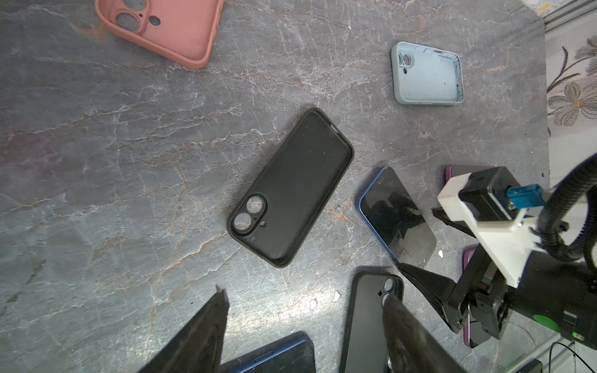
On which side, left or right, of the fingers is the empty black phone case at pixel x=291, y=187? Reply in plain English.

left

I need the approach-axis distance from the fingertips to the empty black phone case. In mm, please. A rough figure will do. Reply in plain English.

131 mm along the approach axis.

